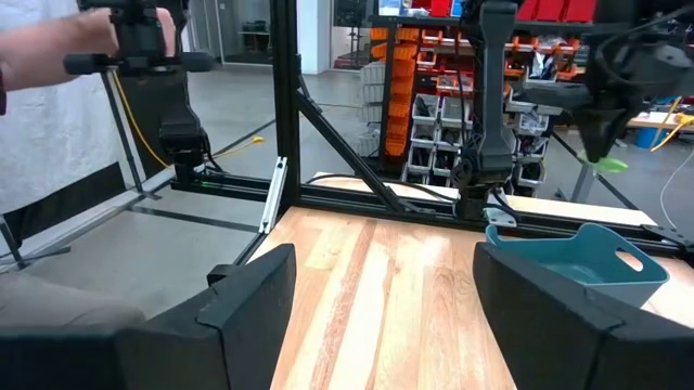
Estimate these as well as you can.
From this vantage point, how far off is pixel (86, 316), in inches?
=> Roughly 25.0 inches.
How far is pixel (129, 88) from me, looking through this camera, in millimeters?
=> Roughly 2503 millimeters.
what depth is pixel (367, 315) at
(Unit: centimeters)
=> Roughly 47.2 centimeters.
